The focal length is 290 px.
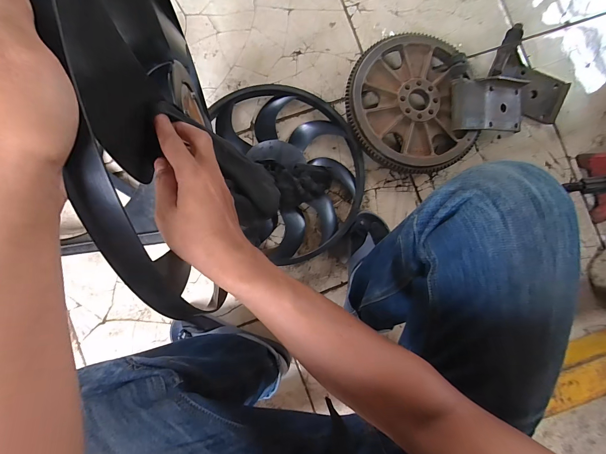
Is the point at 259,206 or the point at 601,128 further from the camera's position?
the point at 601,128

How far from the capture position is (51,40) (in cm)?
15.8

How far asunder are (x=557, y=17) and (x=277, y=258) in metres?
0.901

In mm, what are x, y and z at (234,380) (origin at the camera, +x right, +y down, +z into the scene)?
(-92, 205, 391)

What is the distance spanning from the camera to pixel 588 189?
478mm

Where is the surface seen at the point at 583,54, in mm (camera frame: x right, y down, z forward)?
(695, -428, 725)

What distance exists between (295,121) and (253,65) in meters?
0.163

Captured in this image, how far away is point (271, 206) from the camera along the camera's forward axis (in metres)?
0.544

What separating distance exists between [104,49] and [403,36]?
25.22 inches

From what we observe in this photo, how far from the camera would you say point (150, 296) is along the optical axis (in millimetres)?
242

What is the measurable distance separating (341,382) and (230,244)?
0.504 ft

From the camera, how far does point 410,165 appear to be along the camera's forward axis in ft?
2.107

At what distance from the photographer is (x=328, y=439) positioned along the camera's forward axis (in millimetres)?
342

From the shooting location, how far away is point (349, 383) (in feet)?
0.824

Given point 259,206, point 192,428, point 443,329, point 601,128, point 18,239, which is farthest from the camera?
point 601,128

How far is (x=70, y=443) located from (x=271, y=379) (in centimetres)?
36.1

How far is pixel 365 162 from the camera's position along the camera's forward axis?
0.683 meters

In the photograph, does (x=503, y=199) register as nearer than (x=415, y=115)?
Yes

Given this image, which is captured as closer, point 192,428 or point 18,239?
point 18,239

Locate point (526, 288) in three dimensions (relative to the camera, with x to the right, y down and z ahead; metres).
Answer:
(0.179, 0.049, 0.234)

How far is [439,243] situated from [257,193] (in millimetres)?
300

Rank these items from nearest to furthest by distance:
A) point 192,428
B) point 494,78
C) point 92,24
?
point 92,24, point 192,428, point 494,78

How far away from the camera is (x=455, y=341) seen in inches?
11.16
